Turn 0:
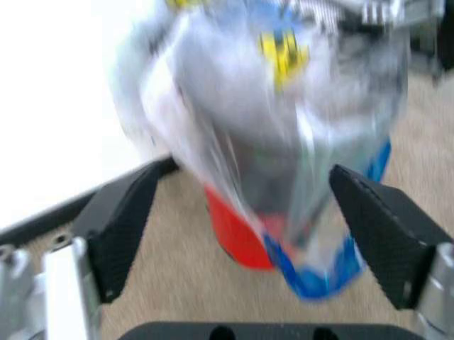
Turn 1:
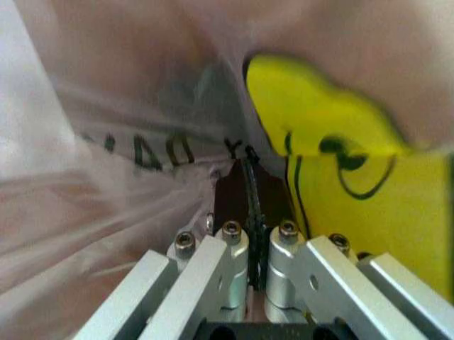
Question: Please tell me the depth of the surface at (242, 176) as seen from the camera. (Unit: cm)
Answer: 13.0 cm

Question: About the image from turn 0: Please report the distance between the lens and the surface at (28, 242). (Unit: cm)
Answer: 52.6 cm

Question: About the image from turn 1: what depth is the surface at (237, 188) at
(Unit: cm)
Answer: 12.2 cm

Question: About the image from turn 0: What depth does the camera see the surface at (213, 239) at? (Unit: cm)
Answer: 54.3 cm

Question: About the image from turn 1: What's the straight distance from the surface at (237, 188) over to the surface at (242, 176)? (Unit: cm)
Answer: 1.0 cm

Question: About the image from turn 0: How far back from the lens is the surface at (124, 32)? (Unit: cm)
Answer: 33.6 cm

